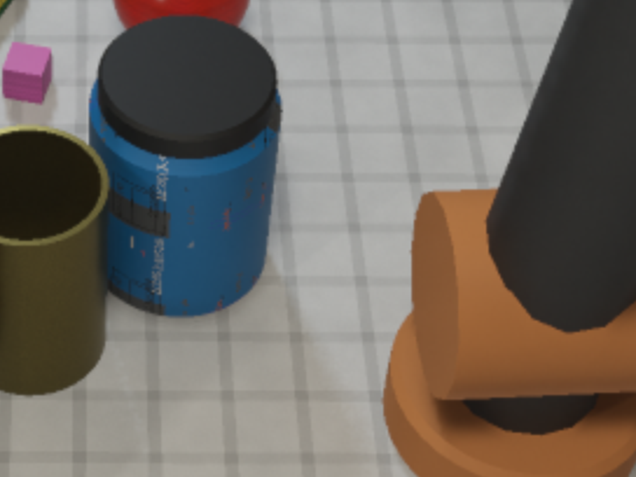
**When you look at this picture and think about how far things are from the camera, which would you say is nearer, the surface at (632, 218) or the cube located at (26, 73)?**
The nearer one is the surface at (632, 218).

**Can you see whether the surface at (265, 213) or the surface at (613, 307) is farther from the camera?**
I think the surface at (265, 213).

**Compute the depth of the surface at (157, 178) in camera coordinates. Round it.**
Its depth is about 79 centimeters.

**The surface at (543, 389) — depth? Round it.**
Its depth is about 77 centimeters.

**Tell me the distance from the viewpoint to the surface at (377, 372). Round it.**
Around 86 centimeters.

